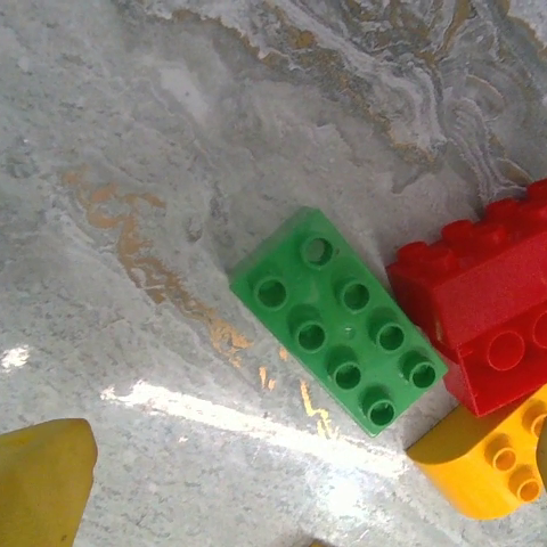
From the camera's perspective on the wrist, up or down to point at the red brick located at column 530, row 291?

up

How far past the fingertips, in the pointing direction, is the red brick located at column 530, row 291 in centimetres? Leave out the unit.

3.9

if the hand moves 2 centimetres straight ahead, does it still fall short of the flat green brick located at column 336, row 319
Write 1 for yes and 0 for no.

1

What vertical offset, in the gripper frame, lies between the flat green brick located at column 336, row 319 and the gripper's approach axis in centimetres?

up by 0.7

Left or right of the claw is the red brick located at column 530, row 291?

right

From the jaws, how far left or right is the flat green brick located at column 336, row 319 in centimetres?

right by 0.6

